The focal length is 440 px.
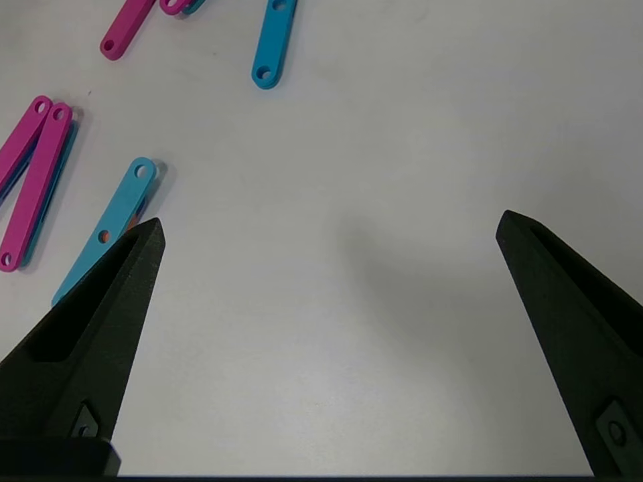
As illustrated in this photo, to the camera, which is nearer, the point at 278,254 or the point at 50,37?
the point at 278,254

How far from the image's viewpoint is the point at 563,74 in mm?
250

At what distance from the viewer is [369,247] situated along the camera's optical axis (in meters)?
0.252

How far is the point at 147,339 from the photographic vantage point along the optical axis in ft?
0.888

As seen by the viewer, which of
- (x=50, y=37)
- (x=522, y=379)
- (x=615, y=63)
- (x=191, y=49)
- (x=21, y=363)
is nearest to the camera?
(x=21, y=363)

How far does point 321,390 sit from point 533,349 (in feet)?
0.365

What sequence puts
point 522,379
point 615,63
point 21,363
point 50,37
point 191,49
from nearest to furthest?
point 21,363 < point 522,379 < point 615,63 < point 191,49 < point 50,37

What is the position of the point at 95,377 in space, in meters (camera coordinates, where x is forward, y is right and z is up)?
(0.080, -0.043, -0.026)

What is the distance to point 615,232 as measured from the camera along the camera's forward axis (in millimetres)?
228

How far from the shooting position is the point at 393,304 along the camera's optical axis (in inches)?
9.55

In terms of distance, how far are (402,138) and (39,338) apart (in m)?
0.222

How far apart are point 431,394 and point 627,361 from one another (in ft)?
0.535

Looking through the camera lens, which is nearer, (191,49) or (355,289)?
(355,289)

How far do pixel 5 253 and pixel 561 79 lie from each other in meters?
0.376

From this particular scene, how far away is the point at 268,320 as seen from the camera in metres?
0.256

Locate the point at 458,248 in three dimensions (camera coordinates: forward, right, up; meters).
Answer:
(0.242, 0.074, -0.004)

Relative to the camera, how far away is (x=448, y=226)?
0.245 meters

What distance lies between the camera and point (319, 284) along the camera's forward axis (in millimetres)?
253

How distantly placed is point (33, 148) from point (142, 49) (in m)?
0.113

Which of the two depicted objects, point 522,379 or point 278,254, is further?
point 278,254

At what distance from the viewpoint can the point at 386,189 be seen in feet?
0.844

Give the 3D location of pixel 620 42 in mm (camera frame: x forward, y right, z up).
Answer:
(247, 162, 108)

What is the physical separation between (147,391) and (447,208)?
211 millimetres
